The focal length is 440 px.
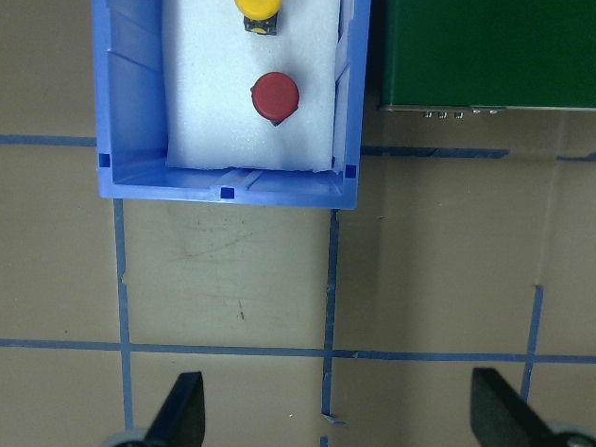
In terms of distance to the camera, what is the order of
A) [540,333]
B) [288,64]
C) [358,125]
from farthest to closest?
[540,333] > [288,64] > [358,125]

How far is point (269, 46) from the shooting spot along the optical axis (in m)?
0.419

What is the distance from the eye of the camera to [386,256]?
0.495m

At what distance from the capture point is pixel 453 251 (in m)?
0.494

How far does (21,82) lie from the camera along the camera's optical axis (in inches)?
18.09

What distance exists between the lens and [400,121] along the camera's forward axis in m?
0.465

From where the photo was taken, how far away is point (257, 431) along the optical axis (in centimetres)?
54.0

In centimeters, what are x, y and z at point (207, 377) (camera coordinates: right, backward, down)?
(-10.9, -52.6, 18.5)

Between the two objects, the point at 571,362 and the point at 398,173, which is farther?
the point at 571,362

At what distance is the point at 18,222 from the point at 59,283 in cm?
8.2

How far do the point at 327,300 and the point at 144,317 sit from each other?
0.214 meters

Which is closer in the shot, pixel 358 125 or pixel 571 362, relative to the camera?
pixel 358 125

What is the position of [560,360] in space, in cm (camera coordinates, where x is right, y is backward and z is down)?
(31.4, -52.0, 16.4)

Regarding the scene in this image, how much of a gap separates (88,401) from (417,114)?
0.510m

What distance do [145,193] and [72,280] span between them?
23.2 cm

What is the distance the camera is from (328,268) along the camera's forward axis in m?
0.499

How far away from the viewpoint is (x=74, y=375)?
527 mm

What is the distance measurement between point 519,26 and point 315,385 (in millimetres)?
430

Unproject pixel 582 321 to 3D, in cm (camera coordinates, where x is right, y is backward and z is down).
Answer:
(33.3, -51.0, 11.5)

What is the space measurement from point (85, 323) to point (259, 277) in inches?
8.35

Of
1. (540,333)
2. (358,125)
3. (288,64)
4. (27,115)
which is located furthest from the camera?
(540,333)

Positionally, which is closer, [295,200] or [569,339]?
[295,200]

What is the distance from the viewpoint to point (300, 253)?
0.495 meters
